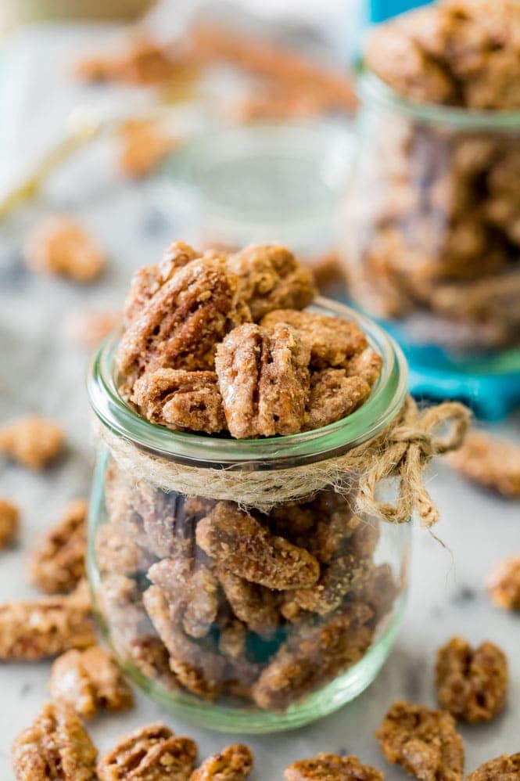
Prompt: Quick one: is the glass jar @ [244, 562] under 3 cm wide? Write 1 for yes and 0 for no.
Response: 0

Prompt: At what distance from the camera does the glass jar @ [244, 562] appear in cm? Number only.
Response: 29.1

Prompt: I need the length of the jute twine wrapped around jar @ [313, 477]. I need it in cm. Number only.
Response: 7.1

Prompt: How long is the sugar coated pecan @ [181, 321], measured along its longest visible side in cm? Number only.
Response: 3.2

Prompt: Estimate the physical length of the jar mouth @ [263, 446] from the picture. I need it in cm. Number only.
Response: 6.4

Prompt: Estimate how far from the lens the sugar coated pecan @ [181, 321] is. I need it in cm. Number only.
Response: 29.7

